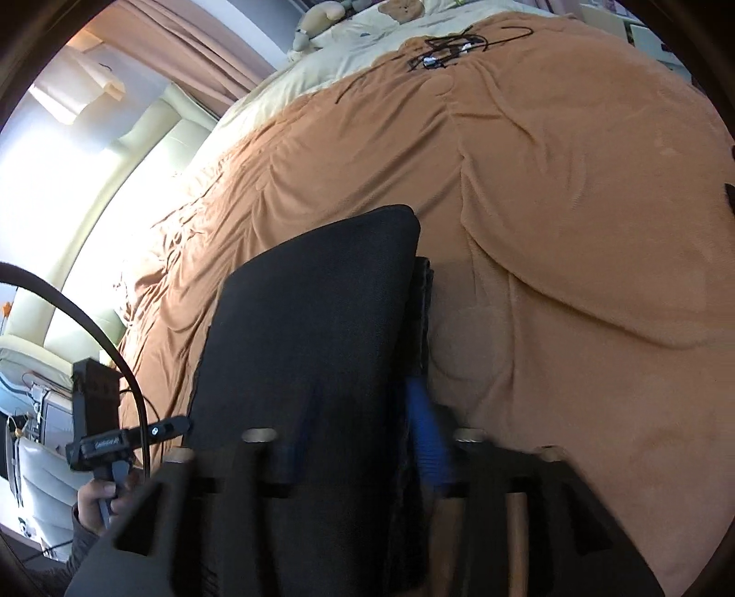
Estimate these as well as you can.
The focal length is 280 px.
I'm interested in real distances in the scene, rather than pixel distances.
Going straight from the point at column 137, row 292 to the point at column 266, row 65 covers 50.5 inches.
Measured from the camera, the point at column 150, row 174 sits behind the point at column 137, row 292 by 13.3 inches.
Looking through the camera, the point at column 240, row 525 is about 1.8 inches away.
As far as I can tell, the point at column 149, row 199 is 43.1 inches from the camera.
